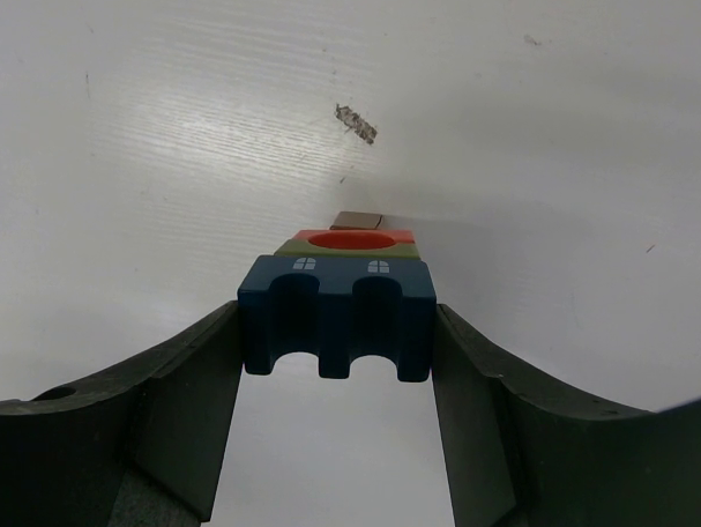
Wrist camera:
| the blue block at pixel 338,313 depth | 0.14 m |
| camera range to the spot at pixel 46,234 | 0.31 m |
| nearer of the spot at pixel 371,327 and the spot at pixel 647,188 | The spot at pixel 371,327 |
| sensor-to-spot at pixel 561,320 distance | 0.31 m |
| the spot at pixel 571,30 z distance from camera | 0.26 m |
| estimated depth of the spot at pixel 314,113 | 0.28 m |
